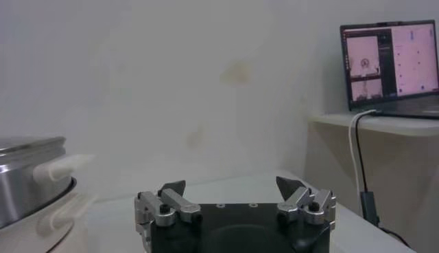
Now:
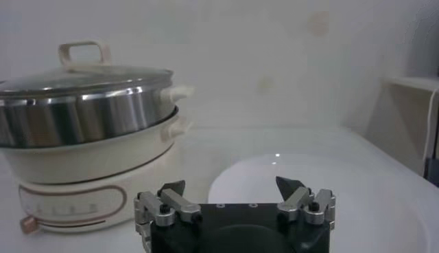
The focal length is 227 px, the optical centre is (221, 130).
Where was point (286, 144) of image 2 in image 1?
[225, 199]
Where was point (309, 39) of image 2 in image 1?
[232, 89]
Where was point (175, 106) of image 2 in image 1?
[72, 180]
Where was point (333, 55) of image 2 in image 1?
[258, 101]
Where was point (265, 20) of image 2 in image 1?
[186, 75]
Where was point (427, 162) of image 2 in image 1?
[362, 195]
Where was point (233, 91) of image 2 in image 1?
[163, 148]
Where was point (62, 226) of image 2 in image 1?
out of view
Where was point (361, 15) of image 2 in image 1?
[275, 64]
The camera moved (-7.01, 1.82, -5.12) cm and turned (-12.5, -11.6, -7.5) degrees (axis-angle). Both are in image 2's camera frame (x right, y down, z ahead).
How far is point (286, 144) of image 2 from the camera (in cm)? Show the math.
Same point in image 1: (225, 199)
Lens distortion: small
With the camera's turn undone = (225, 199) rotated by (12.5, 11.6, 7.5) degrees = (265, 151)
Parallax in x = 265 - 286 = -21 px
Pixels from centre = 265 - 221 = 44 px
Depth = (focal length · move right - pixels from centre · move ahead) / parallax = (227 · (-7.01) - 44 · (-5.12)) / (-21) = (-1591.27 - (-225.28)) / (-21) = -1365.99 / (-21) = 65.0 cm
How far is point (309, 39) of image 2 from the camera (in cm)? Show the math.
Same point in image 1: (232, 89)
Lens distortion: small
With the camera's turn undone = (232, 89) rotated by (12.5, 11.6, 7.5) degrees = (291, 38)
Parallax in x = 291 - 309 = -18 px
Pixels from centre = 291 - 221 = 70 px
Depth = (focal length · move right - pixels from centre · move ahead) / parallax = (227 · (-7.01) - 70 · (-5.12)) / (-18) = (-1591.27 - (-358.4)) / (-18) = -1232.87 / (-18) = 68.5 cm
